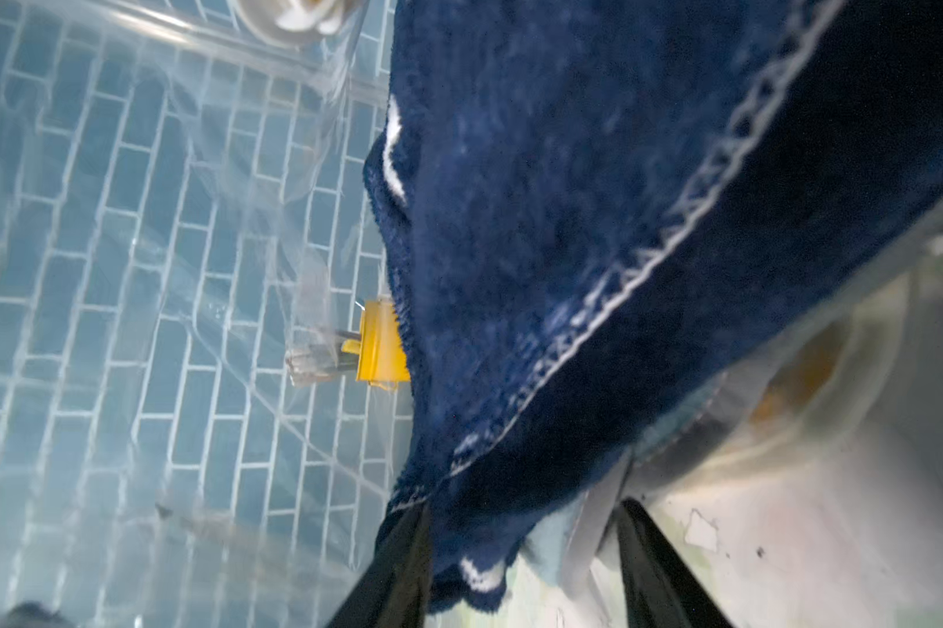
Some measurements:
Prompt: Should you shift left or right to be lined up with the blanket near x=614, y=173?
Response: Right.

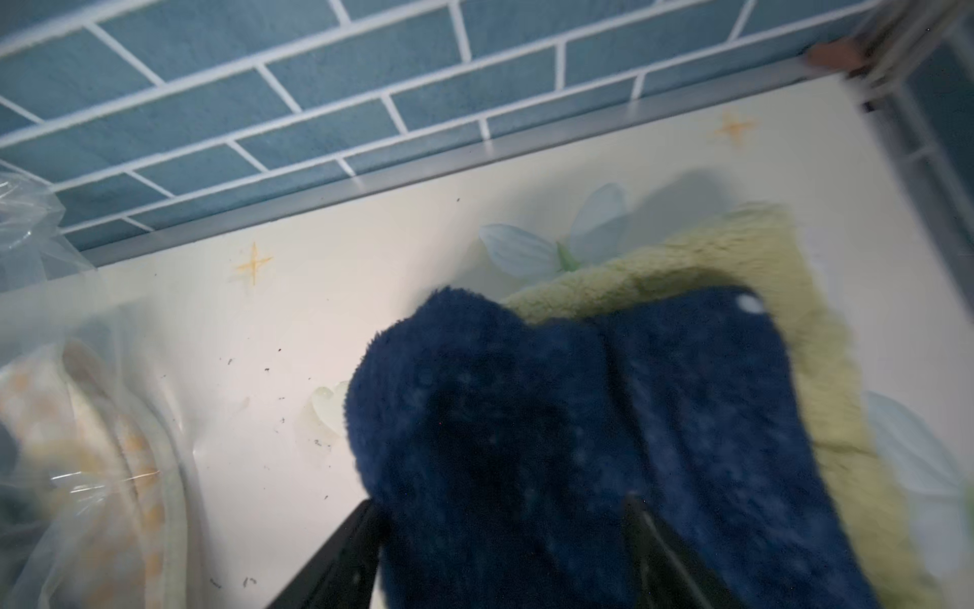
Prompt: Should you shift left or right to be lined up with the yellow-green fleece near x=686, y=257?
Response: Right.

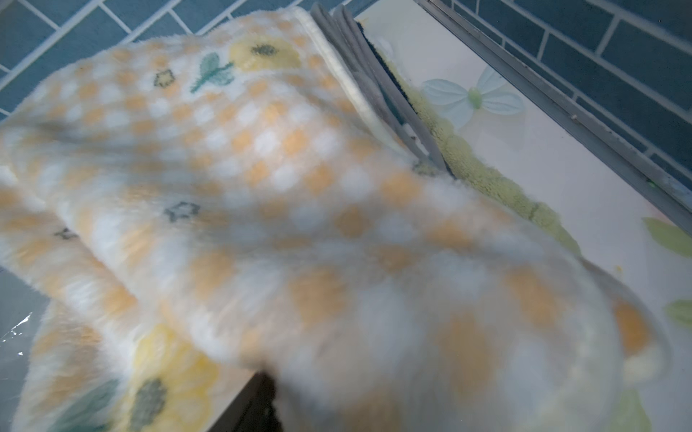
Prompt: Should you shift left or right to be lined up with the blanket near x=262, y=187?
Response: Left.

